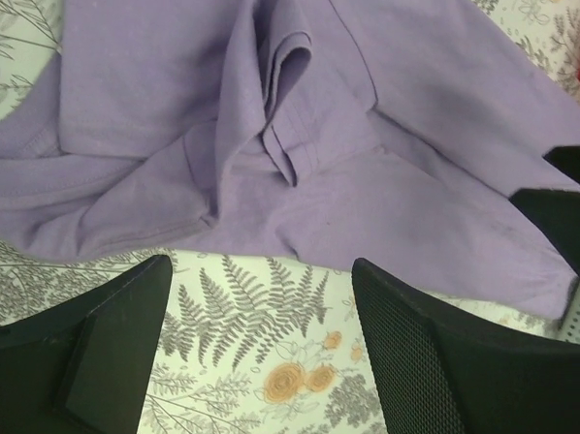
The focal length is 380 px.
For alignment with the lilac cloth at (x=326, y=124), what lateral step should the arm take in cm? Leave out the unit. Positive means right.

+4.2

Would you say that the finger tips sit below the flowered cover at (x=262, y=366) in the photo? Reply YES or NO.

NO.

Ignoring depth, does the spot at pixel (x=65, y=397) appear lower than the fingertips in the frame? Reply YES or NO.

YES.

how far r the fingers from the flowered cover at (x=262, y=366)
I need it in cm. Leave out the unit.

19.3

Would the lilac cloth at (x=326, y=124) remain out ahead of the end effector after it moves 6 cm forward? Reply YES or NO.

YES.

